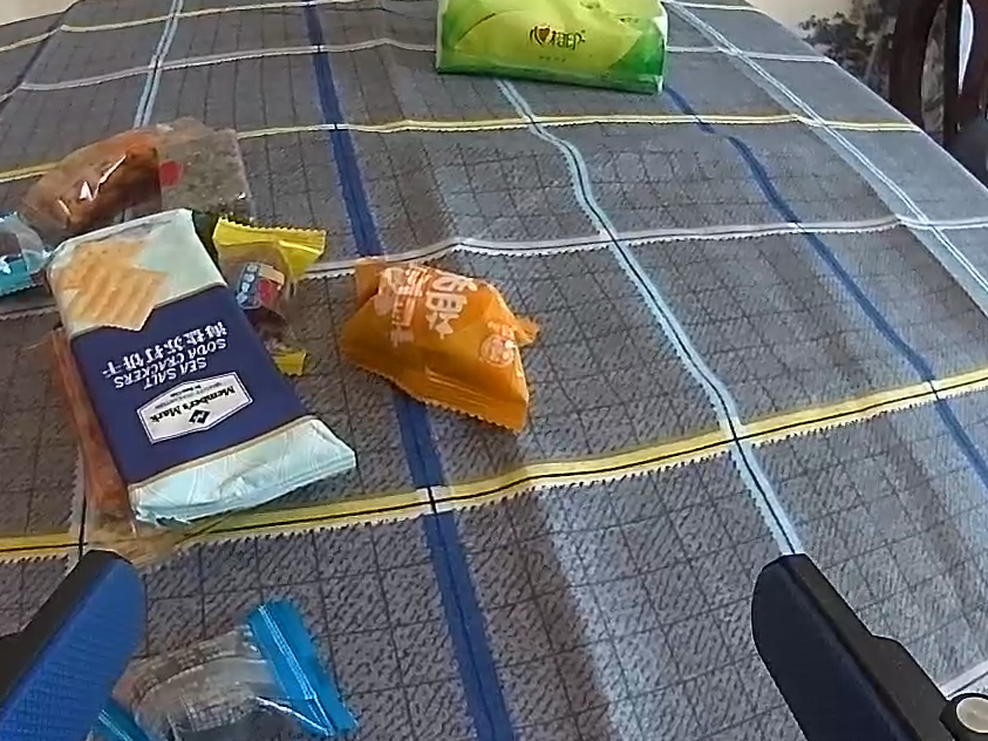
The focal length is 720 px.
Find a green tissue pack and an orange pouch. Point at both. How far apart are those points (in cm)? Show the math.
Green tissue pack: at (554, 22), depth ≈ 38.1 cm
Orange pouch: at (443, 339), depth ≈ 21.2 cm
Difference across the image ≈ 19.4 cm
Depth difference = 38.1 - 21.2 = 16.9 cm
Straight-line distance = sqrt(difference across the image^2 + depth difference^2) = sqrt(19.4^2 + 16.9^2) = 25.7 cm
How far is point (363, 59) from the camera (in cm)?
41.8
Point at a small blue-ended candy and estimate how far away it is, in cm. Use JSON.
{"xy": [220, 685], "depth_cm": 14.2}
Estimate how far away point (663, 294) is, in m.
0.278
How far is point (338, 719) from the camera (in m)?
0.153
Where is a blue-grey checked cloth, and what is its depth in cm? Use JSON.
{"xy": [795, 374], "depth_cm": 24.7}
